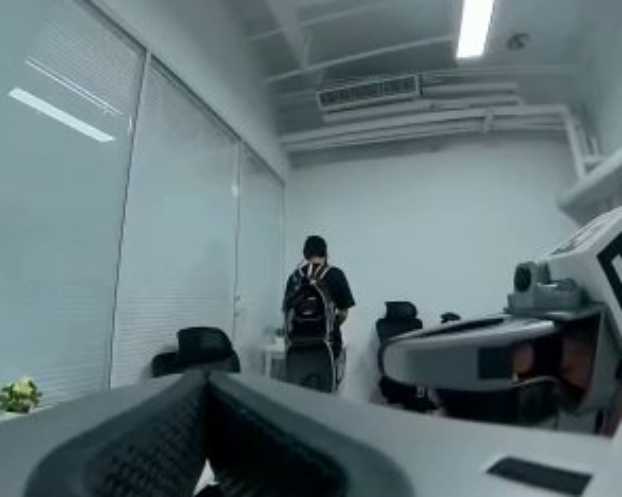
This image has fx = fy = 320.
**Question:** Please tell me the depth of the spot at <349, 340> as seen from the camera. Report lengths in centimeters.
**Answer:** Looks like 301.1 cm.

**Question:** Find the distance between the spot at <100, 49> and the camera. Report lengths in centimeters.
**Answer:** Close to 92.0 cm.

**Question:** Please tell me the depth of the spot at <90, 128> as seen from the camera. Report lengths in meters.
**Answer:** Looks like 0.905 m.

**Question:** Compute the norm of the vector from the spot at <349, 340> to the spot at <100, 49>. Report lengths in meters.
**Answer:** About 2.894 m.

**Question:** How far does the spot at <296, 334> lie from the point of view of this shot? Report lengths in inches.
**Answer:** Maybe 76.0 in.

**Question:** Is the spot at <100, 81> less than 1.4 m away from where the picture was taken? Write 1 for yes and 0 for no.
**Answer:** 1

